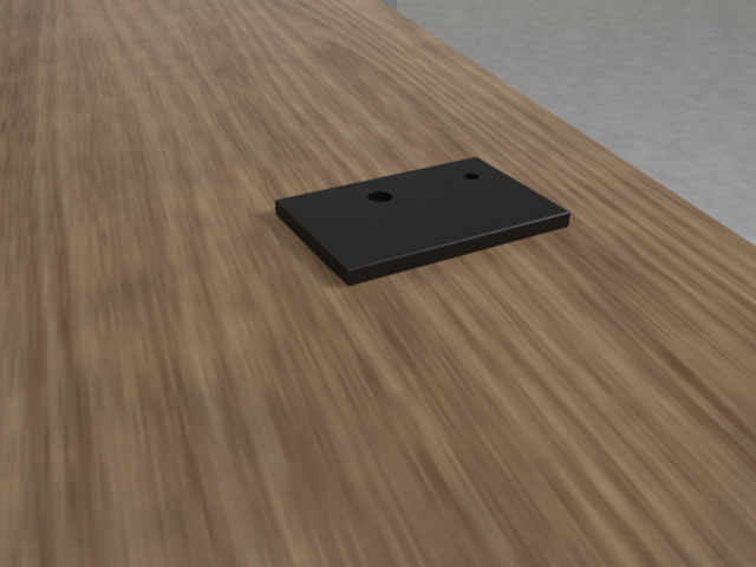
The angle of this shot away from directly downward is 59°.
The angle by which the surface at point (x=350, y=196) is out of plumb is 90°.
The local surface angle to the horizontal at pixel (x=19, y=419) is 0°.
